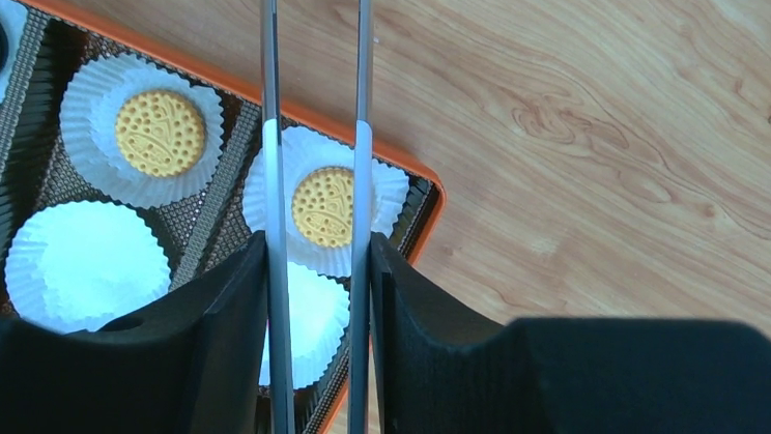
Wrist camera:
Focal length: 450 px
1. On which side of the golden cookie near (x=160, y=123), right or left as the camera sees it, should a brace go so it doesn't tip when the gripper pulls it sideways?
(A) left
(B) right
B
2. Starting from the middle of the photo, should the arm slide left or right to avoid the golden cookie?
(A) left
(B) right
B
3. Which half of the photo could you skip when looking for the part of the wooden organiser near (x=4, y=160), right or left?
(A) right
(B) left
A
